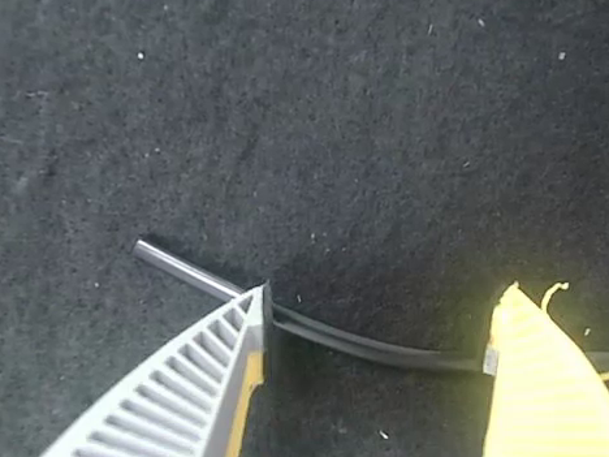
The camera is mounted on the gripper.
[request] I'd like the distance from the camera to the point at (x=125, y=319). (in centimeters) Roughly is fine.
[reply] approx. 13 cm
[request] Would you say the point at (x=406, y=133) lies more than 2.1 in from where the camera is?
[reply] yes
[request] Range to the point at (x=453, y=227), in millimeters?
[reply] approx. 131 mm
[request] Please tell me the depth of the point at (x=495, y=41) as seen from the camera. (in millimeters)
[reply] approx. 131 mm
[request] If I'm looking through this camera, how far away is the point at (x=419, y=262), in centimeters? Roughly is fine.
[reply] approx. 13 cm
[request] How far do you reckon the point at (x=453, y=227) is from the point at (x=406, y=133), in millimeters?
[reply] approx. 23 mm
